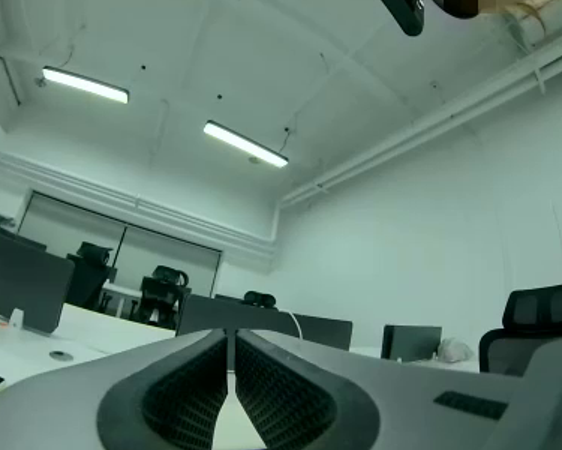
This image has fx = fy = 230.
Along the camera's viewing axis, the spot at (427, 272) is 86.4 in out.
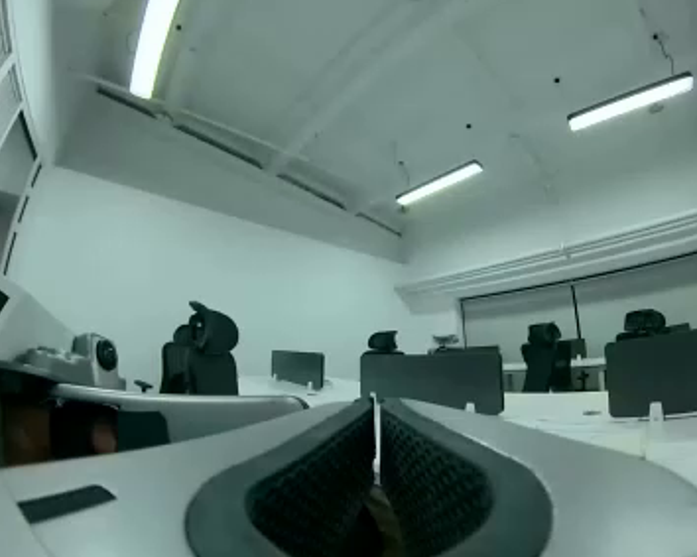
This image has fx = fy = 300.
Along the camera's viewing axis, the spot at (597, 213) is 112.8 in out.
